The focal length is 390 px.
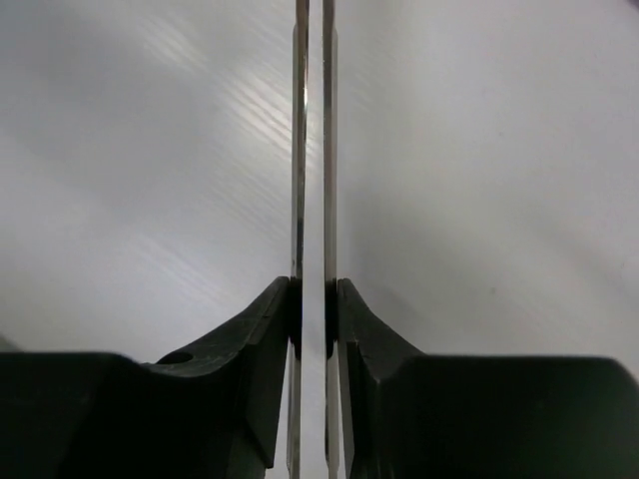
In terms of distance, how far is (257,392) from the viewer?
3.54 inches

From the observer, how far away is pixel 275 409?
11.9 cm

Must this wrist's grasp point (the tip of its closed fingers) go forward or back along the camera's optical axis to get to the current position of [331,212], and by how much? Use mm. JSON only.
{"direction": "forward", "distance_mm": 71}

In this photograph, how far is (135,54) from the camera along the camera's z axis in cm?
21.3

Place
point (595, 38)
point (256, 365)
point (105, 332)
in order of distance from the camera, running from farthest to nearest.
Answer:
point (105, 332) > point (595, 38) > point (256, 365)

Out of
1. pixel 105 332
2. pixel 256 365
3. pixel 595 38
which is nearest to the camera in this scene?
pixel 256 365

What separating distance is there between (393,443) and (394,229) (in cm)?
17.7

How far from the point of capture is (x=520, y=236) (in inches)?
8.59

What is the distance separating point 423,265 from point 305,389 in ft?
0.328

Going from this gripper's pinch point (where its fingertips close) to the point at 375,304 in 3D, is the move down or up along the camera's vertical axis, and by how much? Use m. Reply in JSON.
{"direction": "down", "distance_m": 0.020}

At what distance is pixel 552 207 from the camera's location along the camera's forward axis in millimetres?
216

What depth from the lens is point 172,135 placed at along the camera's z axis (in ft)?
0.714

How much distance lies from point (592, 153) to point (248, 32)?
0.198 meters

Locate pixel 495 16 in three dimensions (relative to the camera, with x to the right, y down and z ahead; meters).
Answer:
(0.088, -0.116, 0.204)

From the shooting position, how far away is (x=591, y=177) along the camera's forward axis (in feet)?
0.698

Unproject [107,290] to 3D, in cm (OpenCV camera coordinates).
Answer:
(-13.1, 3.2, 23.0)

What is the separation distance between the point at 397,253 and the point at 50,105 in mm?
213

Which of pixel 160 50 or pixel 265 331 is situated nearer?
pixel 265 331

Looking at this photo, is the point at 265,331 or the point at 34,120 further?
the point at 34,120

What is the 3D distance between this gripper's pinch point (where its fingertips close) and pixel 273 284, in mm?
20

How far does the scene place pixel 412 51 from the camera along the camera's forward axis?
208 millimetres

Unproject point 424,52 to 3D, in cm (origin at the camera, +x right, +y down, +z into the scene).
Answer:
(5.1, -9.8, 20.8)

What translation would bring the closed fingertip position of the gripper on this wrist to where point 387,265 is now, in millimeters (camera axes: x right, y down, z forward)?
(40, -2, 73)

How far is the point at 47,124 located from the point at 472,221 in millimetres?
246

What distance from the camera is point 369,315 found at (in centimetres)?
10.4

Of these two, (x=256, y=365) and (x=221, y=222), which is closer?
(x=256, y=365)

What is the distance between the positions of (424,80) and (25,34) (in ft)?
0.722
